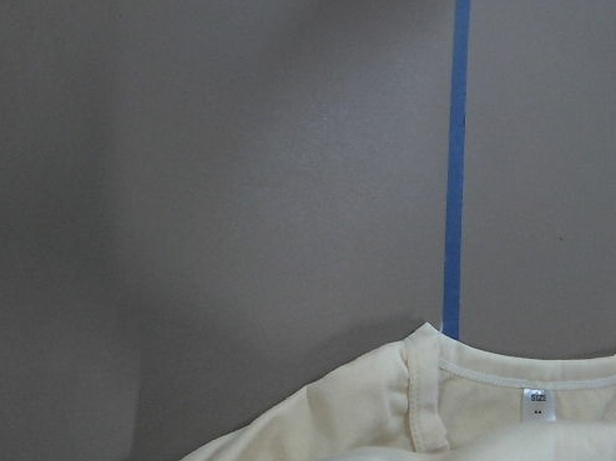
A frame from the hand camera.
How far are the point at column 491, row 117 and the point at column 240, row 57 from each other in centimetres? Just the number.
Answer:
14.7
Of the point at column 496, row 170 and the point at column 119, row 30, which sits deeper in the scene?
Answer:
point at column 496, row 170
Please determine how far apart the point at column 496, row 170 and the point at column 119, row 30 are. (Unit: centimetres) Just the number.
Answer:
20.6
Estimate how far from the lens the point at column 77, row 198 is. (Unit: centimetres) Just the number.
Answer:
23.2
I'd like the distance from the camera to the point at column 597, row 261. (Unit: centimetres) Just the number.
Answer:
34.2
